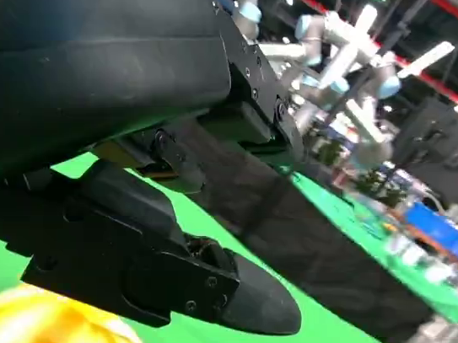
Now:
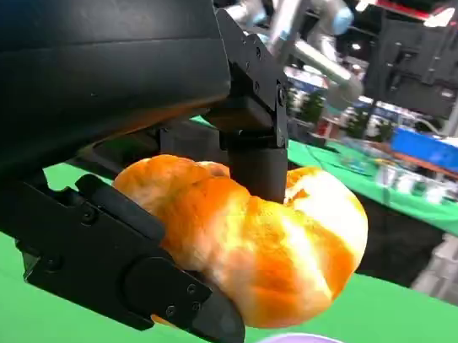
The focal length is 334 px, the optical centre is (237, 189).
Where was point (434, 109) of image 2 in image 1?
[450, 191]
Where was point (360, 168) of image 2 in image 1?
[371, 228]
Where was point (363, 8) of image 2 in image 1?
[404, 76]
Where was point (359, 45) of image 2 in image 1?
[391, 107]
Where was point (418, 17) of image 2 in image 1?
[454, 100]
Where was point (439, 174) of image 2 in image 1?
[442, 255]
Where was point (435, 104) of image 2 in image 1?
[452, 187]
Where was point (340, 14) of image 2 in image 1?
[389, 81]
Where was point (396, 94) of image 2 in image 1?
[418, 167]
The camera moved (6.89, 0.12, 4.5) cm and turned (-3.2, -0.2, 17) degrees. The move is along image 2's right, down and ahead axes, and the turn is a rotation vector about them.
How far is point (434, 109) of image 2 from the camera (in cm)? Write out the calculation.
In image 1: (450, 191)
Lens distortion: small
Corrected for the turn = (450, 191) rotated by (3.2, 0.2, -17) degrees = (441, 109)
Shift in x = 441 − 434 = 7 px, too small to triangulate
Estimated depth ≈ 197.0 cm
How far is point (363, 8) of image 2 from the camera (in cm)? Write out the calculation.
In image 1: (404, 76)
Lens distortion: small
Corrected for the turn = (404, 76) rotated by (3.2, 0.2, -17) degrees = (365, 9)
Shift in x = 365 − 363 = 2 px, too small to triangulate
Estimated depth ≈ 445.9 cm
